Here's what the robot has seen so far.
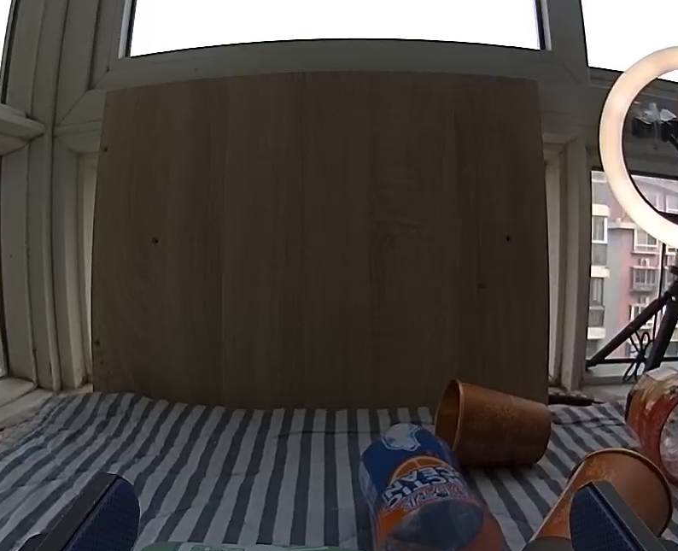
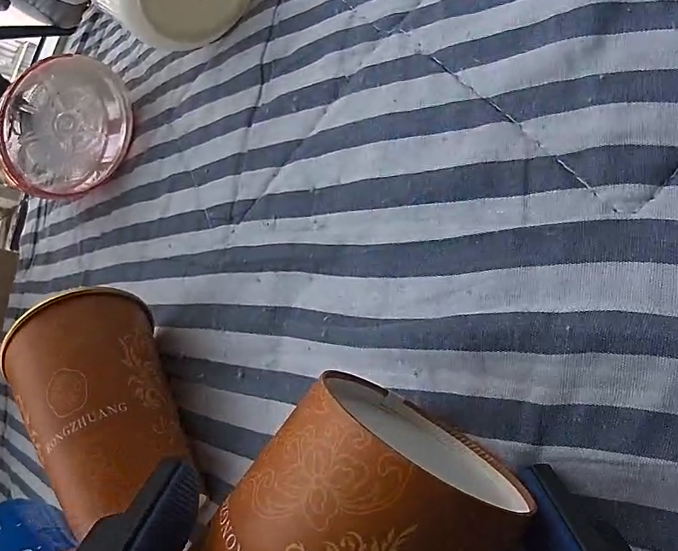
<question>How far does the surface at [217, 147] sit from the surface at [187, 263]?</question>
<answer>Roughly 5.6 cm in a straight line.</answer>
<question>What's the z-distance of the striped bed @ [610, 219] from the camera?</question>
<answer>11.4 cm, roughly.</answer>
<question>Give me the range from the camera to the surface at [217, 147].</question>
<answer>About 23.6 cm from the camera.</answer>
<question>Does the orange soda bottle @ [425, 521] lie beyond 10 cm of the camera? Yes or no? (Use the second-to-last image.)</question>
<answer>Yes.</answer>
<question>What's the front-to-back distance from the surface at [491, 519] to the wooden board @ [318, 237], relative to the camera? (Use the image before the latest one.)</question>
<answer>Around 36.9 cm, I think.</answer>
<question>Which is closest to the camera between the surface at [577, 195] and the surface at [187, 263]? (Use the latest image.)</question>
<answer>The surface at [577, 195], by the look of it.</answer>
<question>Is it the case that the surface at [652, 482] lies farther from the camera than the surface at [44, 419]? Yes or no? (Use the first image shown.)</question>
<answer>No.</answer>
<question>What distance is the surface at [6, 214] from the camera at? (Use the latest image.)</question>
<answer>I'd estimate 53.3 cm.</answer>
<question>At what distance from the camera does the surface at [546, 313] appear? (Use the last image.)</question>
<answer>I'd say 12.0 cm.</answer>
